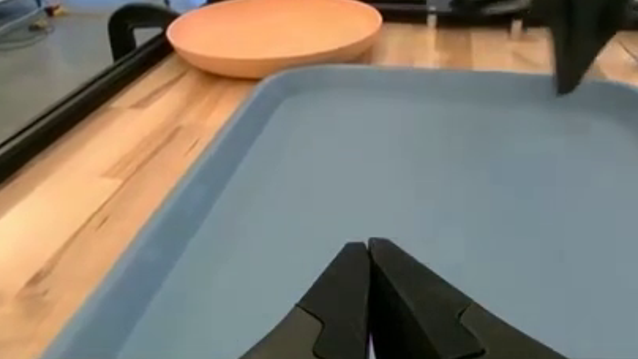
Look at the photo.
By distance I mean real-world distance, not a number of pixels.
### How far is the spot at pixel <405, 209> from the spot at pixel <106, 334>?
Close to 19.7 centimetres.

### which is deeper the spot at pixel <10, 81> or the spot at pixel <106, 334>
The spot at pixel <10, 81>, by depth.

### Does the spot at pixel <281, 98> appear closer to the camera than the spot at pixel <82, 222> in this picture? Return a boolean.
false

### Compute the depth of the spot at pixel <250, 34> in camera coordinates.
The depth is 65.8 centimetres.

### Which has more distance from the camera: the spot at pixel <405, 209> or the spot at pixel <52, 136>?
The spot at pixel <52, 136>, it's more distant.

